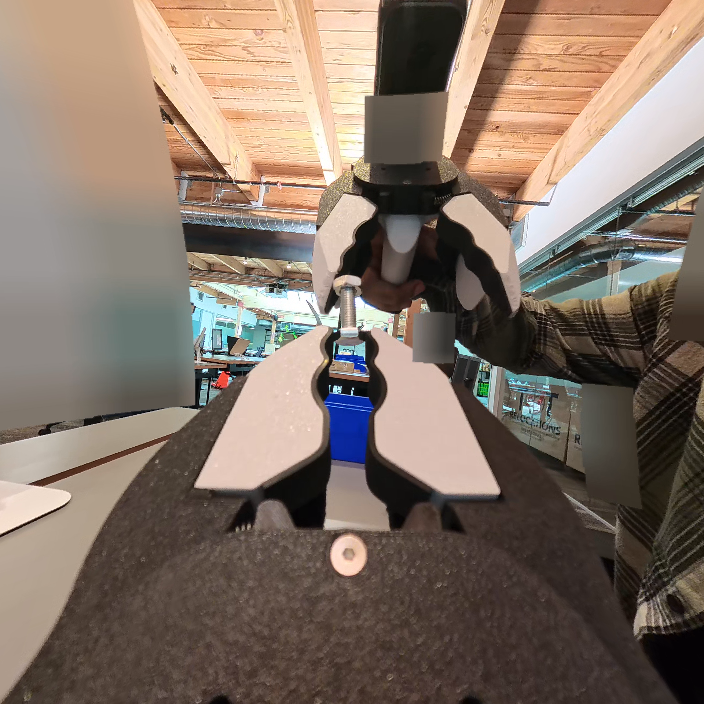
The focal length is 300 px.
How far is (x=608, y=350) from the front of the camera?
0.361 meters

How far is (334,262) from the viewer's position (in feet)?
0.517

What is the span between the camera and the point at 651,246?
131.67 inches

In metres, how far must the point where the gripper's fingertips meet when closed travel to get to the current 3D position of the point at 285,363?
0.050

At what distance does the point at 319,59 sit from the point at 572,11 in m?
1.804

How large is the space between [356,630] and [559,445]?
391.5cm

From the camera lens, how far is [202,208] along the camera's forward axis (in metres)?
4.161

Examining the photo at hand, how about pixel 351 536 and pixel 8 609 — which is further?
pixel 8 609

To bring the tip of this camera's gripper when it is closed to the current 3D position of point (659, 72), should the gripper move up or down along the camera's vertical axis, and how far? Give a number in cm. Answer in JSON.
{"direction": "up", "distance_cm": 188.8}

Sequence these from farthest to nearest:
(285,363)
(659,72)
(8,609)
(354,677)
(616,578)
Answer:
(659,72), (616,578), (8,609), (285,363), (354,677)

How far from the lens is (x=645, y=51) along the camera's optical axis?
6.784 feet

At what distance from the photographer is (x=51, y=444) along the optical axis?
0.471 meters

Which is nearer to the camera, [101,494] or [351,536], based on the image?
[351,536]

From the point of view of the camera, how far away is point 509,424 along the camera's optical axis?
4.076 m

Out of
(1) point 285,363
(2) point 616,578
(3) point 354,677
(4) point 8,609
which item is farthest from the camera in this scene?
(2) point 616,578

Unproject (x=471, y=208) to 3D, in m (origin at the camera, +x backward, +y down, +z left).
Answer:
(-0.183, -0.089, -0.074)

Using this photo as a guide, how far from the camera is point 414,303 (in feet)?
12.064

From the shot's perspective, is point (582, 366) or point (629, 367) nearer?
point (629, 367)

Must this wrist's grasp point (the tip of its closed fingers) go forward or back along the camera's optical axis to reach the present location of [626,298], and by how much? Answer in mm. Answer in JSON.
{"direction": "forward", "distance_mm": 217}

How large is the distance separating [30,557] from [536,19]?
3.430 m

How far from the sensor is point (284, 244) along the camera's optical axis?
4.545m

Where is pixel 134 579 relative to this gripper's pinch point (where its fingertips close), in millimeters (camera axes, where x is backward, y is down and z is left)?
(95, 48, 35)

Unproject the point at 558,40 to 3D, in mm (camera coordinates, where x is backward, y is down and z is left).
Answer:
(-2163, -2281, -1511)

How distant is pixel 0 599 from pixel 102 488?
17.1 centimetres

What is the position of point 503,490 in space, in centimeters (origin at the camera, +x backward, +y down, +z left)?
(-6.4, 3.0, -3.3)

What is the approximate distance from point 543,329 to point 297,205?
474.9 cm

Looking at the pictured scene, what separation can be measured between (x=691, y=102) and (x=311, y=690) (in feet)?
10.247
